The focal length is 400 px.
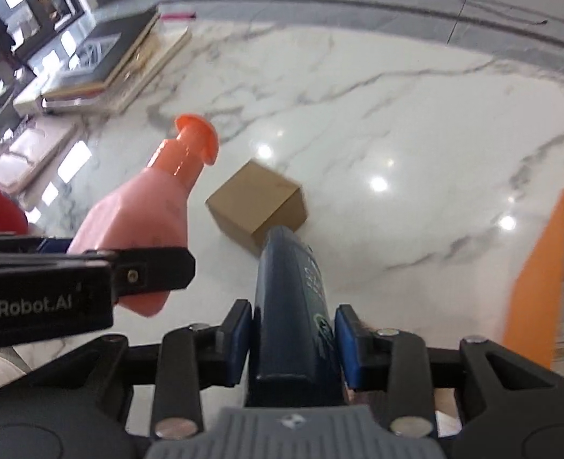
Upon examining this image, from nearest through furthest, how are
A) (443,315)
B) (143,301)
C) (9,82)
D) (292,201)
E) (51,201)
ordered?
1. (143,301)
2. (443,315)
3. (292,201)
4. (51,201)
5. (9,82)

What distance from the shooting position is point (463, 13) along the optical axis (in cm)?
124.5

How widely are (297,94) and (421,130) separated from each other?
0.514 ft

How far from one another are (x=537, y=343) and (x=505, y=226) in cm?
16.7

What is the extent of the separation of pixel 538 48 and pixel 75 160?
1.393 metres

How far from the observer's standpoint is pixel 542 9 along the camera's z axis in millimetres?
1158

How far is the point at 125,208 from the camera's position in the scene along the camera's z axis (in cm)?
15.5

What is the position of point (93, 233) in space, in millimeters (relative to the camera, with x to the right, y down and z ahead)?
(-78, 2, 154)

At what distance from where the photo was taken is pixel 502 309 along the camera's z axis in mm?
270

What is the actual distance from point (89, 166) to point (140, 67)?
7.74 inches

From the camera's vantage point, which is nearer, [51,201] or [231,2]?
[51,201]

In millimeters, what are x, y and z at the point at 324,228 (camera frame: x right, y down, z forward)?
(37, 0, 347)

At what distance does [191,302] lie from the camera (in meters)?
0.333

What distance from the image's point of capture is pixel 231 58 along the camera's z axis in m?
0.545

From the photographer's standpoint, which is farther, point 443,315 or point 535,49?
point 535,49

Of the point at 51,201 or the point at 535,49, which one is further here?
the point at 535,49

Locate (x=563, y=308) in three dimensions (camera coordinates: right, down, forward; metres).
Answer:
(0.181, 0.053, 0.210)

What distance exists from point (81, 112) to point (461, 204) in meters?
0.550

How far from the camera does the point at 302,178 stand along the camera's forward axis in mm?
385

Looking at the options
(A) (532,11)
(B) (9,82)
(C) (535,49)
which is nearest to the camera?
(C) (535,49)

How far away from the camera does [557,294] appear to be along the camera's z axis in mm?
156

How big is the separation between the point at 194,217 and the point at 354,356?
1.022 ft

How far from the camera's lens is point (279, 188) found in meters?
0.322
